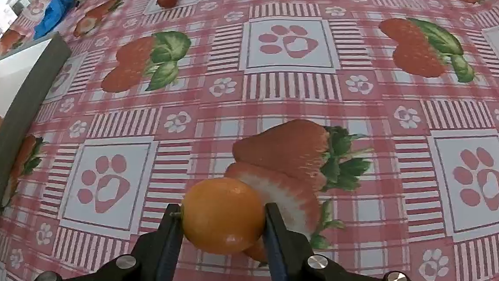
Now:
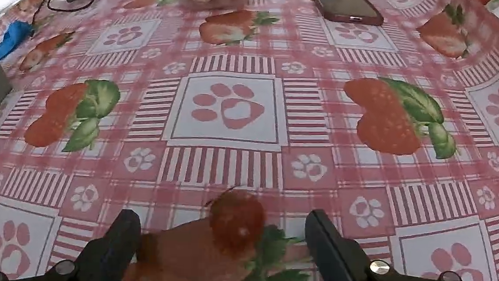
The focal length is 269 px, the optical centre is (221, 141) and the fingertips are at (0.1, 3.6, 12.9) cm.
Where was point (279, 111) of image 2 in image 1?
[329, 44]
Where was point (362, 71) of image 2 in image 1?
[392, 13]
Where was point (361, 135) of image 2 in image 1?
[396, 61]
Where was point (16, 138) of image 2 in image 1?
[92, 89]
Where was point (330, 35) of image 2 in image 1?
out of view
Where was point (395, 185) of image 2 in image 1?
[426, 99]
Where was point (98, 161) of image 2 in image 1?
[184, 93]
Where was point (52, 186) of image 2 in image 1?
[143, 119]
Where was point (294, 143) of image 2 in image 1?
[345, 67]
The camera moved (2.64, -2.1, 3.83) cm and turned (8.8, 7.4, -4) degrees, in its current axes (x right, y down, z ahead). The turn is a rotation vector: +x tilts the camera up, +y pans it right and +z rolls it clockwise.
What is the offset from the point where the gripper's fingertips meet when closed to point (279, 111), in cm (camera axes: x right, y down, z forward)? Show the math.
In image 1: (329, 44)
Lens distortion: too large to triangulate
Depth ≈ 17.1 cm
Right of the camera = (x − centre x) × depth / focal length = (279 − 221) × 17.1 / 269 = 3.7 cm
Down from the camera = (y − centre y) × depth / focal length = (111 − 141) × 17.1 / 269 = -1.9 cm
From the fingertips = (right, down, depth) − fingertips = (3.7, -1.9, 17.1) − (0.1, 3.6, 12.9) = (3.6, -5.5, 4.2) cm
Between the fingers? no
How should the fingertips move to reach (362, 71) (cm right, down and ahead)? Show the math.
In image 1: (392, 13)
Lens distortion: too large to triangulate
Depth ≈ 19.4 cm
Right of the camera ≈ 11.5 cm
Down from the camera ≈ -5.7 cm
From the fingertips = (right, down, depth) − fingertips = (11.5, -5.7, 19.4) − (0.1, 3.6, 12.9) = (11.4, -9.3, 6.5) cm
Between the fingers? no
